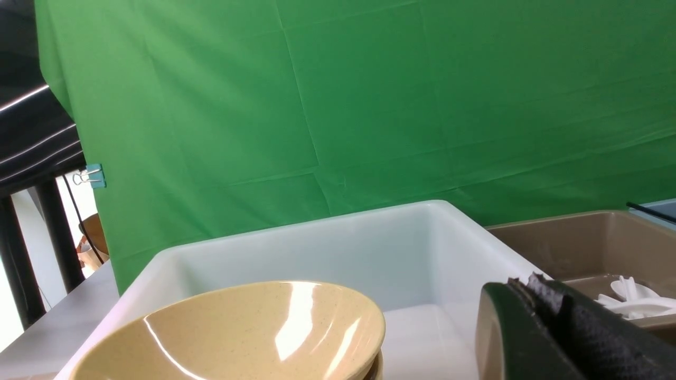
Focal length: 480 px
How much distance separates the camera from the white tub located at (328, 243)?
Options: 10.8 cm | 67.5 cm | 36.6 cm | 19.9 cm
67.5 cm
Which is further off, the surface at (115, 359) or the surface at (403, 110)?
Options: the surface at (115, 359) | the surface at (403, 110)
the surface at (403, 110)
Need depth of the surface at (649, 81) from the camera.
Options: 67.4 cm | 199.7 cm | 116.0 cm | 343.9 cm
67.4 cm
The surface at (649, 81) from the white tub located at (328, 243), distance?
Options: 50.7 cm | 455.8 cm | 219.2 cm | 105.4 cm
50.7 cm
